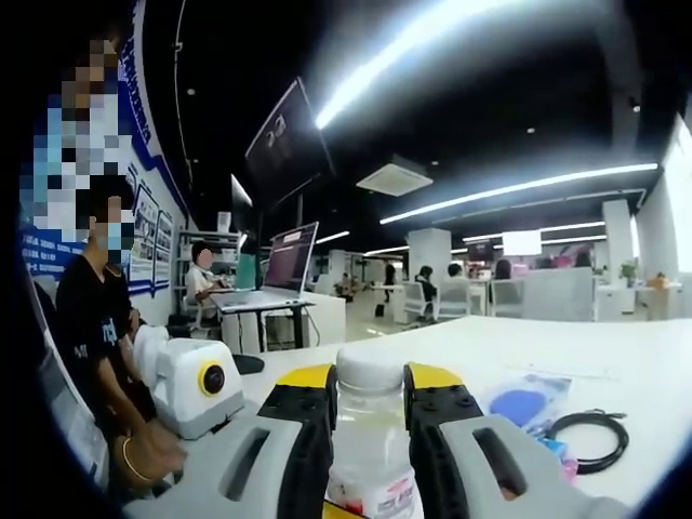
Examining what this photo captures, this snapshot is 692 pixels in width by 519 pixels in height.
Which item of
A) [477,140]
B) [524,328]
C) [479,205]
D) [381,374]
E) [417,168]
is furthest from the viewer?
[479,205]

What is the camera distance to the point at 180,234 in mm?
3369

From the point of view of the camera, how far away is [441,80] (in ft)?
5.142

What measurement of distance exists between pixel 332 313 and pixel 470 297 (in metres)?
2.010

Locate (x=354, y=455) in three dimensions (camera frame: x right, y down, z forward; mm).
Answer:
(-17, 228, 200)

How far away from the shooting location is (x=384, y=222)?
206.88 inches

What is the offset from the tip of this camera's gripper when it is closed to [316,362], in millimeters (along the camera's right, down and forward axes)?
(-143, 196, 400)

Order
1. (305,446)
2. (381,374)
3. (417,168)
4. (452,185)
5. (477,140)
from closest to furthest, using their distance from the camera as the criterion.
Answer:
(305,446)
(381,374)
(477,140)
(417,168)
(452,185)

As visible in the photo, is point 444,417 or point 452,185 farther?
point 452,185

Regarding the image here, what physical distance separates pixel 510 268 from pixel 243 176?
13.388 ft

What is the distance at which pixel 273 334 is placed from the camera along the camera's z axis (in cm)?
252.9

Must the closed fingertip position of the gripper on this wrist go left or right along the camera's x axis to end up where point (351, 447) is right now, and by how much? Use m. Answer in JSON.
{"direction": "left", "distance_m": 0.032}

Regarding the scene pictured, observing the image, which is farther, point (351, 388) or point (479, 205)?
point (479, 205)

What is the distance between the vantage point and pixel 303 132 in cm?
59.3

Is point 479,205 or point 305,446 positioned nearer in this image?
point 305,446

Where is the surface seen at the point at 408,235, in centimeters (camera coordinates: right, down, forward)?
(93.6, -66.2, 537.7)

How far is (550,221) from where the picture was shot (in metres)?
3.815

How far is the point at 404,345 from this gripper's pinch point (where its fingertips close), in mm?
610

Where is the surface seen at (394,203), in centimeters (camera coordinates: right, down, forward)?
(56.1, -131.2, 494.6)

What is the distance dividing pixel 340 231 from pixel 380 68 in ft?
13.598

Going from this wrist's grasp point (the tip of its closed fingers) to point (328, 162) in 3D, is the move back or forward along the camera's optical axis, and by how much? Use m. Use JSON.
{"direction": "forward", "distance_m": 0.460}

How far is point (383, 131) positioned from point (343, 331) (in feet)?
7.780

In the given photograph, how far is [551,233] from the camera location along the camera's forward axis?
152.94 inches

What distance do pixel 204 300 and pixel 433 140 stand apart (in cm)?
315.2

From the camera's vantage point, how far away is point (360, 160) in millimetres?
3300

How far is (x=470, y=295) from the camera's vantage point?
2.971 meters

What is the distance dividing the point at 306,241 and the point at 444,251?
473.7 centimetres
